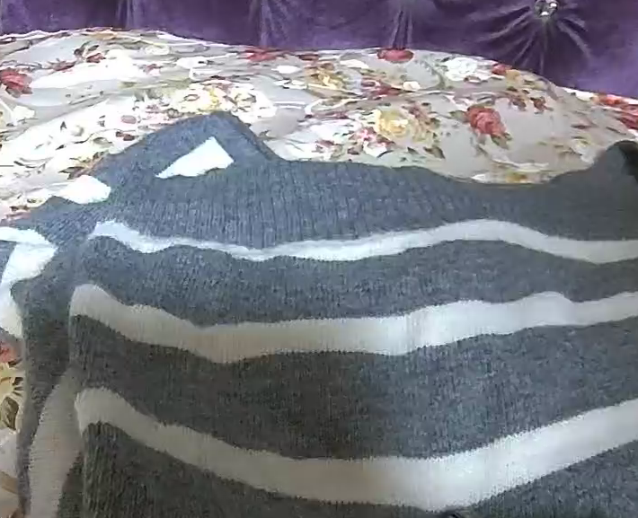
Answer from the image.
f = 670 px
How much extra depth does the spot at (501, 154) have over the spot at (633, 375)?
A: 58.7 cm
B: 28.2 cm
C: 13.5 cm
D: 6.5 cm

C

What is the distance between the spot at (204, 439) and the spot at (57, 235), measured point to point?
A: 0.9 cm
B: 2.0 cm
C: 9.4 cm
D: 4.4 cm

C

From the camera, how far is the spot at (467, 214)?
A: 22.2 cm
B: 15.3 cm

A

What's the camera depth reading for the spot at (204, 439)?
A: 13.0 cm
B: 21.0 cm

A

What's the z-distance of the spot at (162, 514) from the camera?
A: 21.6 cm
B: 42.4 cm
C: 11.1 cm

C

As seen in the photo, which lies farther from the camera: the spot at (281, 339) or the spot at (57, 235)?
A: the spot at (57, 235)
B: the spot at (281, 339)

A

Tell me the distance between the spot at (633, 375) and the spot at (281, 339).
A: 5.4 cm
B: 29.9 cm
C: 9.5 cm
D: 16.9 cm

C

